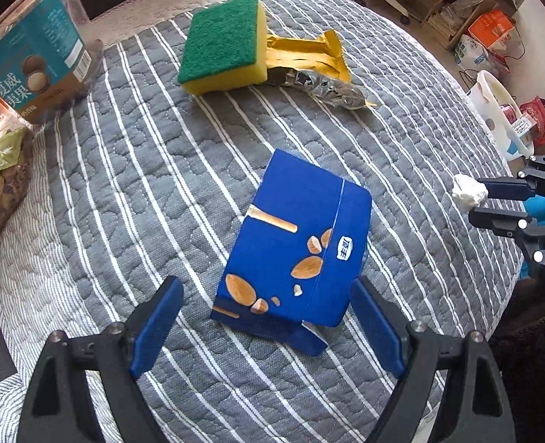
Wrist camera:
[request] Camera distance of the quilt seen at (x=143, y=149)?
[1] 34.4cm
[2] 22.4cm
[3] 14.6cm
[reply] 3
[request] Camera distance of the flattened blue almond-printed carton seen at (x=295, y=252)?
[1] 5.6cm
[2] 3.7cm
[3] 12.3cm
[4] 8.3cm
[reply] 3
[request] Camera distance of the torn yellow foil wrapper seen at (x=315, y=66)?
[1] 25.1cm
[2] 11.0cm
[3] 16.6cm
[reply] 3
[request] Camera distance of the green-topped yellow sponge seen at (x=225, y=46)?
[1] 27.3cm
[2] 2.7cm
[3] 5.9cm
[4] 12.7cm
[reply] 4
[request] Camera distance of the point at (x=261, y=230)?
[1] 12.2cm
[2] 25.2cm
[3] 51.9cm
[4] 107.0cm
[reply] 1
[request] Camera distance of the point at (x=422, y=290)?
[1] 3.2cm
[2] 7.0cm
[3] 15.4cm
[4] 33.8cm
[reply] 3
